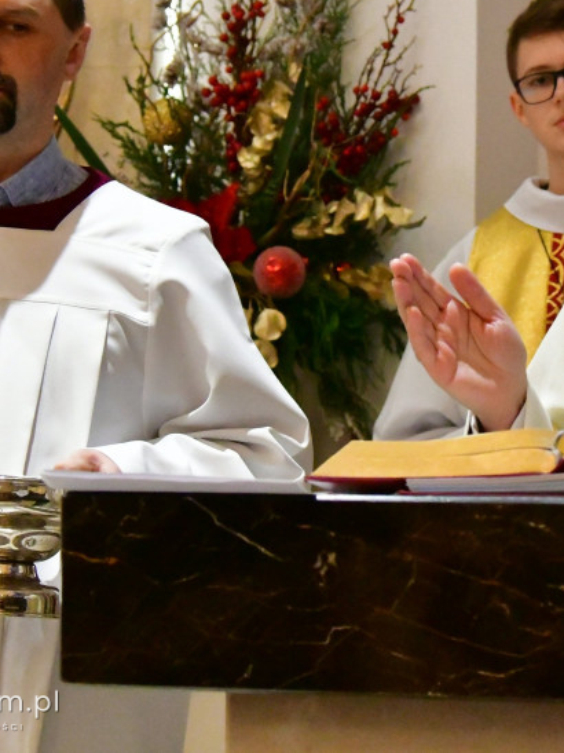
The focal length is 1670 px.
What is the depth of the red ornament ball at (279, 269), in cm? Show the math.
Edges: (252, 272), (306, 272)
Physical size ≈ 13.4 cm
Size in pixels = 306 - 252 = 54 px
Distance from the camera = focal length · physical size / size in pixels = 1670 · 13.4 / 54 = 414.4 cm
